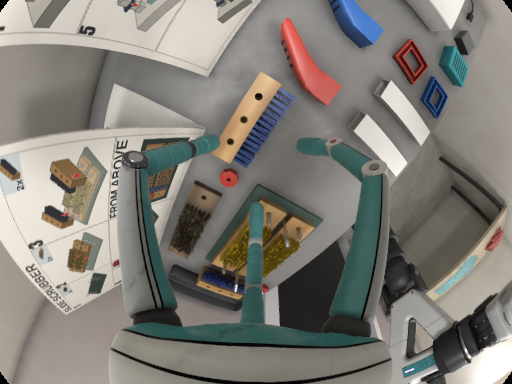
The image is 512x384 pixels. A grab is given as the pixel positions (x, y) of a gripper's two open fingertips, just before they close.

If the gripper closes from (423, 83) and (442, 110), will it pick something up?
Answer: Yes

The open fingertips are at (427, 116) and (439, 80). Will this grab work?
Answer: Yes

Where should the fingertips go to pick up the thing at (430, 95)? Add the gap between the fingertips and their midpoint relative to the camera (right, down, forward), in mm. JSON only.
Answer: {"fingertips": [[425, 114], [440, 83]], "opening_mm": 80, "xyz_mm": [328, -173, 205]}

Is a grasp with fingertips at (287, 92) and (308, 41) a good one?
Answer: Yes

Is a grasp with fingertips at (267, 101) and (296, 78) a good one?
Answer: No

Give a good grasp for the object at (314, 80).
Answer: [[283, 76], [313, 56]]

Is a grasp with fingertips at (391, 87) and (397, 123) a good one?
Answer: No

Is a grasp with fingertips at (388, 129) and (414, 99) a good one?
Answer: Yes

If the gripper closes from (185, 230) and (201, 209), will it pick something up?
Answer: No

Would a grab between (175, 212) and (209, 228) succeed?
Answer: Yes

